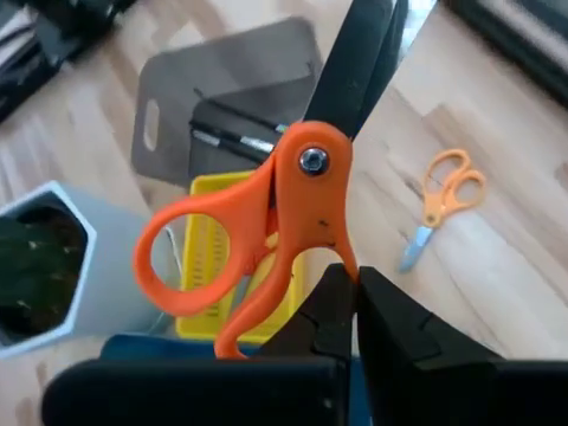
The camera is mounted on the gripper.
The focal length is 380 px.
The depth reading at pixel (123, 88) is 550 mm.
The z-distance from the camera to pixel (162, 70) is 428 mm.
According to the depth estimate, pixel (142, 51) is 554 mm from the camera.
